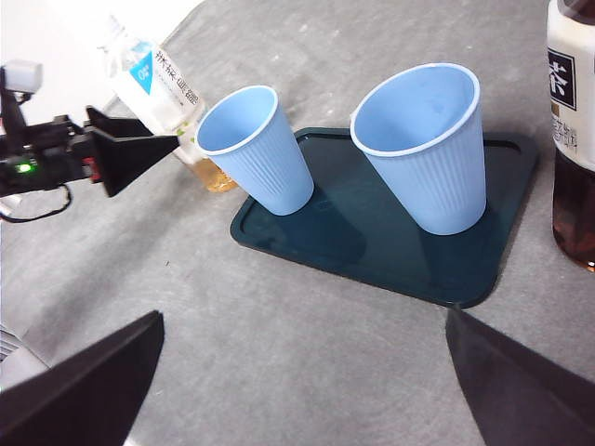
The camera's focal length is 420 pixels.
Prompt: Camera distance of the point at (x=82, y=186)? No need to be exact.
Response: 27 inches

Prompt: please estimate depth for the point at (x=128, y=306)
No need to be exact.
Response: 18 inches

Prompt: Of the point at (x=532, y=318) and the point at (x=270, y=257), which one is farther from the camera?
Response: the point at (x=270, y=257)

